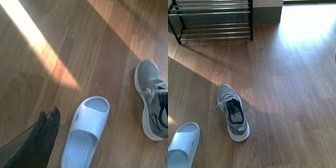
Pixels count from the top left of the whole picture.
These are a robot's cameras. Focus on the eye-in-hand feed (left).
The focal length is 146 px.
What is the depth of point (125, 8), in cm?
62.7
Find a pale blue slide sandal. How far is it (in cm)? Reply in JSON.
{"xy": [84, 131], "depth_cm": 44.6}
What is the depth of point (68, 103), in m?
0.501
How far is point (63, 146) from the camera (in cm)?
45.4
